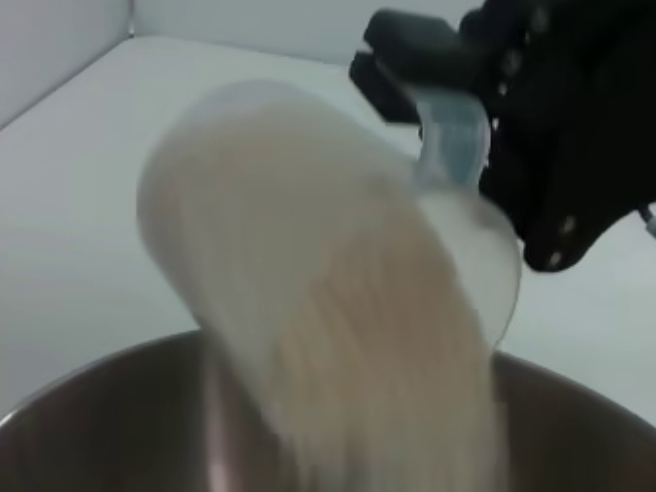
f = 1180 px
Give me the range from the camera to the spot at pixel [76, 471]. Use a full sentence.
The photo places the spot at pixel [76, 471] at a depth of 35.6 centimeters.
i need the depth for the spot at pixel [36, 269]
Use a full sentence.
Seen from the camera, the spot at pixel [36, 269] lies at a depth of 57.0 centimeters.
Could you estimate how far the spot at pixel [248, 70] is from the camera? Use a full sentence.
The spot at pixel [248, 70] appears at a camera distance of 80.4 centimeters.
